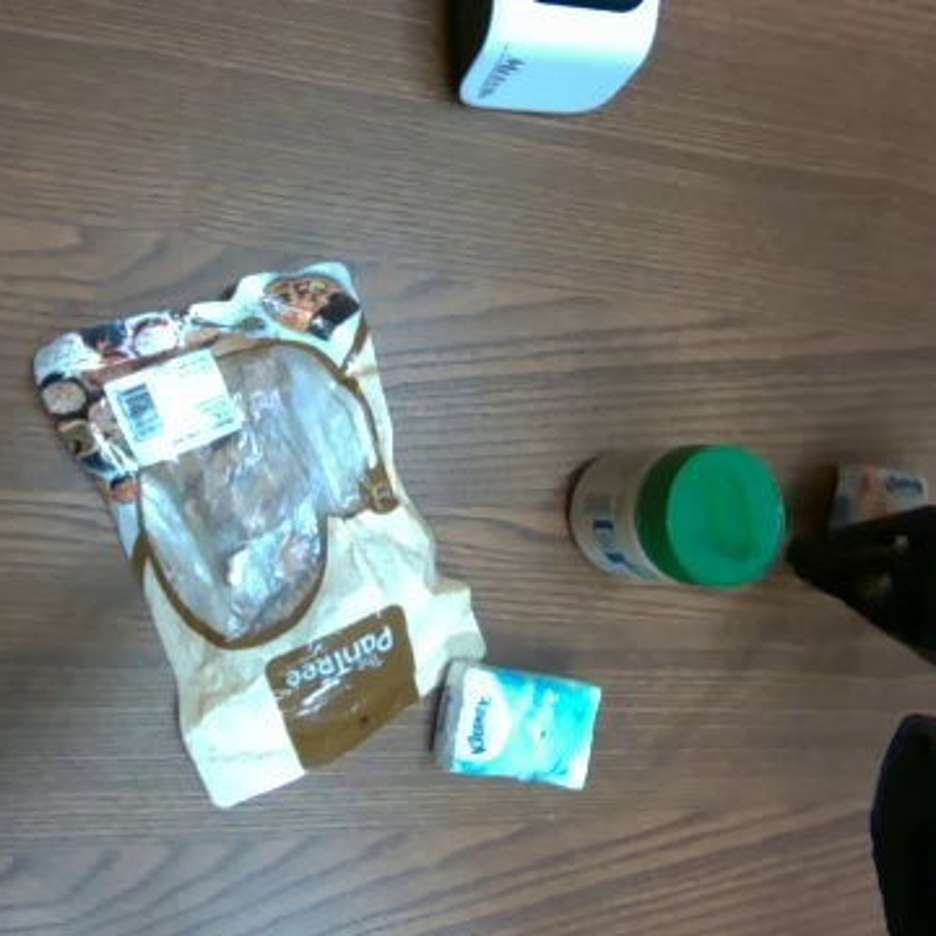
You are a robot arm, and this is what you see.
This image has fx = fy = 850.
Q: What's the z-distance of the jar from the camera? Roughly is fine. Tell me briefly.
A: Maybe 0.37 metres.
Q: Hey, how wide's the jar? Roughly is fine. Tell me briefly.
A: About 0.06 metres, judging by the image.
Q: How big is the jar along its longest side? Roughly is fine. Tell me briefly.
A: I make the jar about 0.10 metres.
